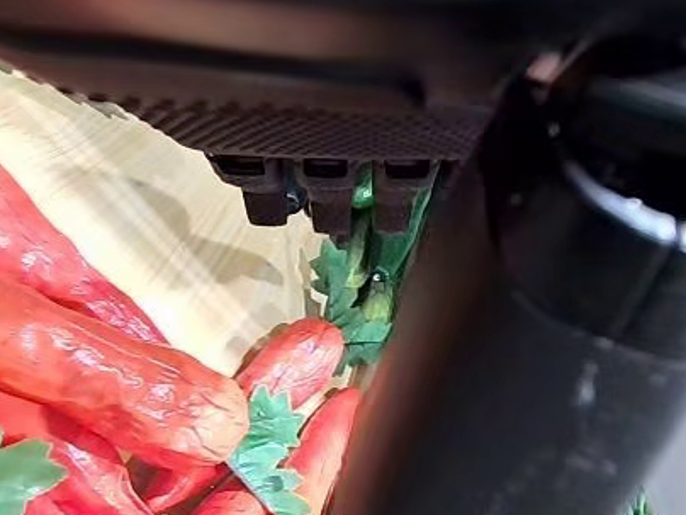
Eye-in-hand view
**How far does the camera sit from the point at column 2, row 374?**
13.8 centimetres.

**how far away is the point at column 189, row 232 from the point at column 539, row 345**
24.1 centimetres.

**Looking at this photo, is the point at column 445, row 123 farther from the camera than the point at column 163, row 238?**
No.

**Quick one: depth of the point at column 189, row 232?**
26.8 centimetres.

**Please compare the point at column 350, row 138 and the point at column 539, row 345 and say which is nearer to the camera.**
The point at column 539, row 345.

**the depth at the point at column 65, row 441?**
15.1 centimetres.

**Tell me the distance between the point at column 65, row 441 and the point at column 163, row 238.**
11.9 centimetres.

